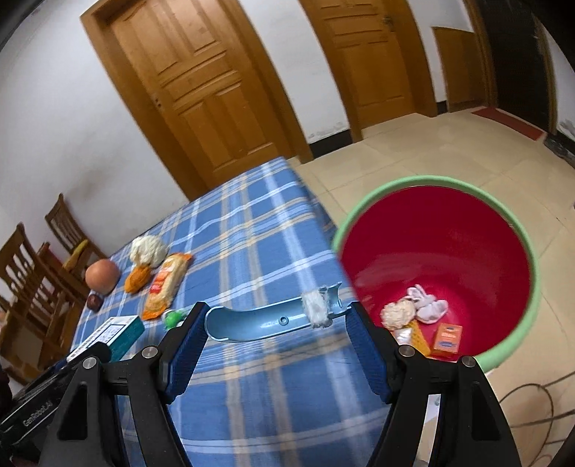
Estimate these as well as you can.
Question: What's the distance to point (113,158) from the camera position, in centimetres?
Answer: Around 123.5 centimetres.

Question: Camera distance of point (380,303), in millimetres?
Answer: Estimated at 372 millimetres.

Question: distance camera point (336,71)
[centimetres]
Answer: Somewhere near 127.4 centimetres.

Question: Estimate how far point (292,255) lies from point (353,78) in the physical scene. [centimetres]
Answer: My estimate is 188.5 centimetres.

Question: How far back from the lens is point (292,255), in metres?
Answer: Maybe 0.230 metres.

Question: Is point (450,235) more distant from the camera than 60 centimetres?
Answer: no

